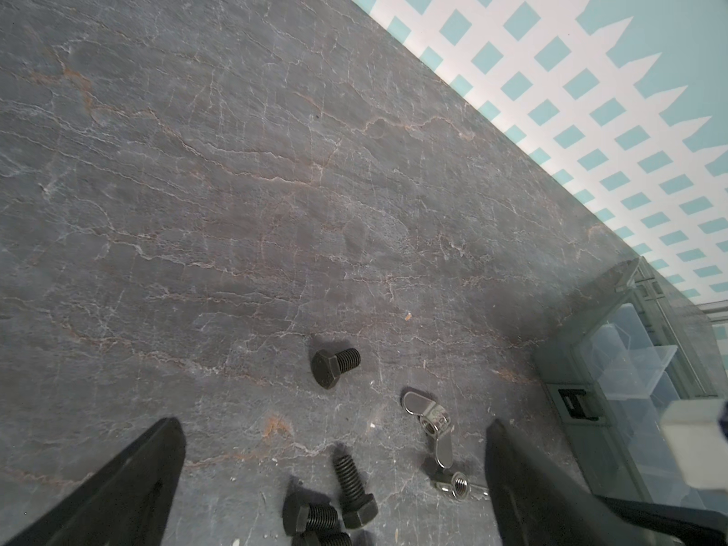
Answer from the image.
Find the distance between the black screws near 353,492 and the camera. [mm] No need to be exact.
The distance between the lens and the black screws near 353,492 is 192 millimetres.
Gripper-to-black screws near 353,492 alignment offset, please. [mm] No need to be exact.
To point right at the black screws near 353,492, I need to shift 16 millimetres right and 119 millimetres down.
